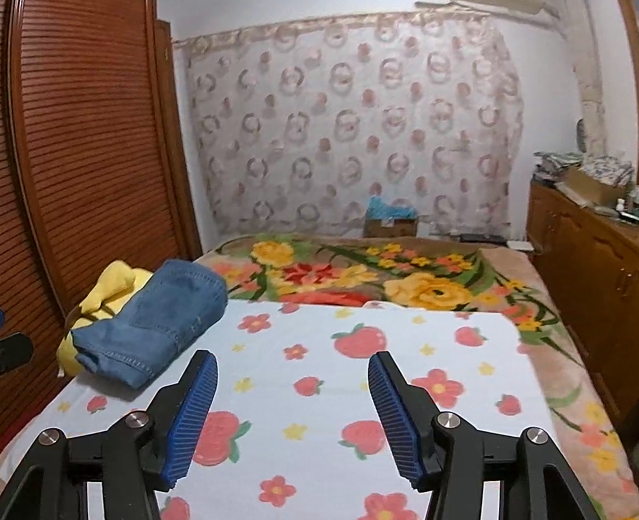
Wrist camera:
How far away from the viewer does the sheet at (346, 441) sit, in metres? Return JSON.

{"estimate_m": 0.310}

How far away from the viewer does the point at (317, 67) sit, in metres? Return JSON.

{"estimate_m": 1.947}

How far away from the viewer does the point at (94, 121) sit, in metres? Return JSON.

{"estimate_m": 0.773}

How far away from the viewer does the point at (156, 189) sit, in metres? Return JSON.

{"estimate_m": 1.120}

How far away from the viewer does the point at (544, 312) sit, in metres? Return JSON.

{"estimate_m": 0.875}

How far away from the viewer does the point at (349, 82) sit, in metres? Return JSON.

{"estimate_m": 1.952}

